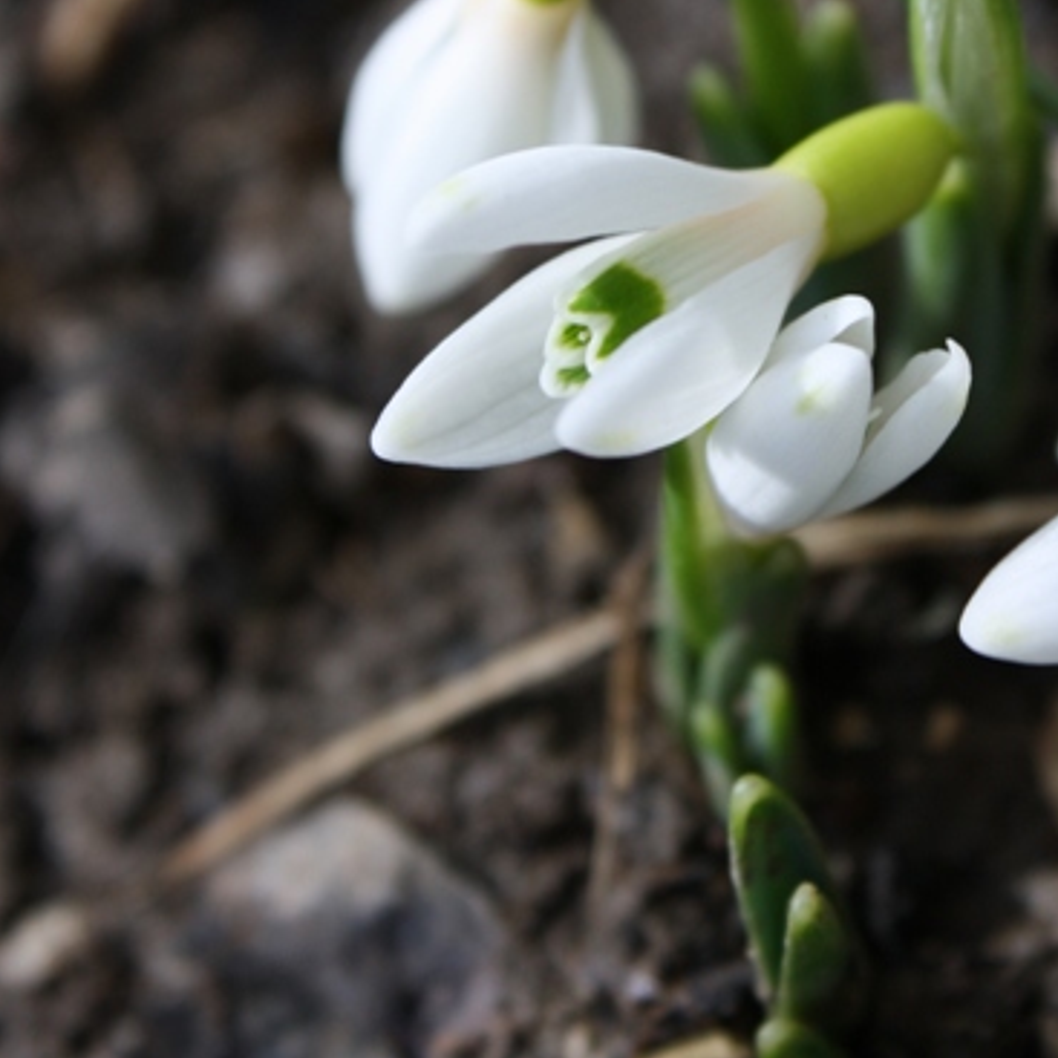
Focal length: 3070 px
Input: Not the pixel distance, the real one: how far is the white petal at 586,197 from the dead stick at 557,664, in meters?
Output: 0.046 m
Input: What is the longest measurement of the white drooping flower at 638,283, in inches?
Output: 1.1 in
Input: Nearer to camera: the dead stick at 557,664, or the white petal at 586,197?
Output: the white petal
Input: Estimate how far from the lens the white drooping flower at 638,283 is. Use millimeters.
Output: 138 mm
